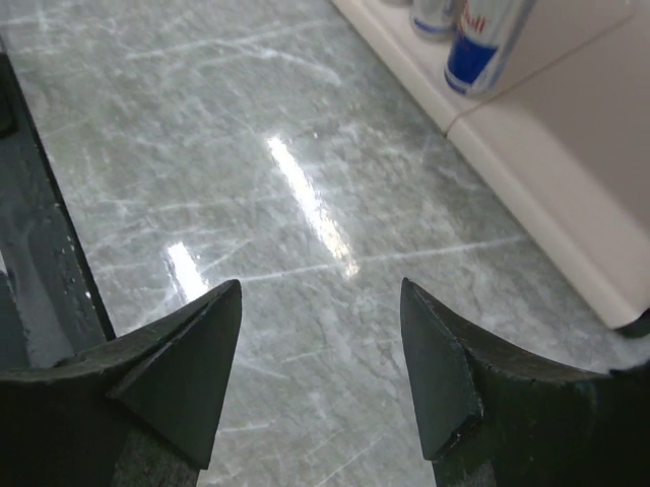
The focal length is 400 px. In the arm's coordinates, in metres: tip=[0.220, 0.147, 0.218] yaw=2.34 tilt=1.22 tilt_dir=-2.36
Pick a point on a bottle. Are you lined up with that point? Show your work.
Bottle: pixel (491, 25)
Spot straight below the gripper: (336, 344)
Error right in the picture ≈ 0.127 m
Error up in the picture ≈ 0.235 m
Picture right, in the arm's axes = (cos(yaw), sin(yaw)) = (cos(2.34), sin(2.34)) = (-0.696, 0.718)
Picture up, in the arm's axes = (-sin(yaw), cos(yaw)) = (-0.718, -0.696)
Move = error right × picture right + error up × picture up = 0.127 × (-0.696, 0.718) + 0.235 × (-0.718, -0.696) = (-0.257, -0.072) m
Target = tip + move = (0.220, 0.147) + (-0.257, -0.072) = (-0.037, 0.075) m
Length of the move = √((-0.257)² + (-0.072)²) = 0.267 m
Lined up (within 0.02 m)? 0.267 ≥ 0.02, so no
